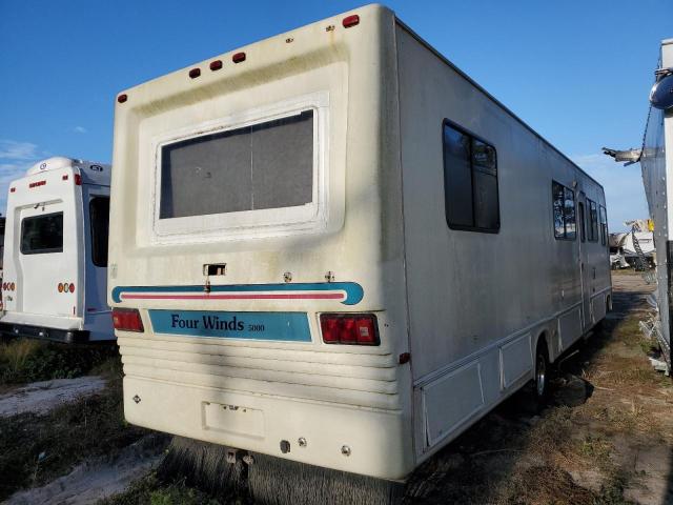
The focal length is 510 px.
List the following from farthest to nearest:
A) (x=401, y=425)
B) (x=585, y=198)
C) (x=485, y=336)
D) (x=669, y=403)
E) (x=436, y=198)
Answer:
(x=585, y=198) → (x=669, y=403) → (x=485, y=336) → (x=436, y=198) → (x=401, y=425)

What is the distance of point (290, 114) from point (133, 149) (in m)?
1.45

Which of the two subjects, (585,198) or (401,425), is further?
(585,198)

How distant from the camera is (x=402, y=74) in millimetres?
2846

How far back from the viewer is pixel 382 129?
261 centimetres

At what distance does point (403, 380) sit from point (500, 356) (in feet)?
5.47

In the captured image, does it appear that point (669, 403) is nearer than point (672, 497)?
No

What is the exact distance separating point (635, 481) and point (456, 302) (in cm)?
193

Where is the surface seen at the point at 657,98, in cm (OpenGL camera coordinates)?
(253, 121, -402)

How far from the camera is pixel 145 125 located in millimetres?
3707

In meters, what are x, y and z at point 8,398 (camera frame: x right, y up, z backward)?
(-3.86, -1.72, -6.00)

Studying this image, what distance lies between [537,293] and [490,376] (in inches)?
67.7

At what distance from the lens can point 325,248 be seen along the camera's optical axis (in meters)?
2.65

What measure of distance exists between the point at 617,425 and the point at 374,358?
345 cm

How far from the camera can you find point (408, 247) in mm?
2756

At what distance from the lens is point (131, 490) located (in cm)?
350

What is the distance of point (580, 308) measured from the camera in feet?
23.9

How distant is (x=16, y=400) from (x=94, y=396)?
1.02 m

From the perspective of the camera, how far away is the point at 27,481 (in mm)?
3850

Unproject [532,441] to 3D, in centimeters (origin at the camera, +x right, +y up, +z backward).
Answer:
(166, -160, -432)

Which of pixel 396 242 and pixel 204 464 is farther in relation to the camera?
pixel 204 464

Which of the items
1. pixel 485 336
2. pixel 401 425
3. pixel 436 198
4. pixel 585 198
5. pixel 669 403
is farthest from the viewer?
pixel 585 198

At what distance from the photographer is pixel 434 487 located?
3.52 m
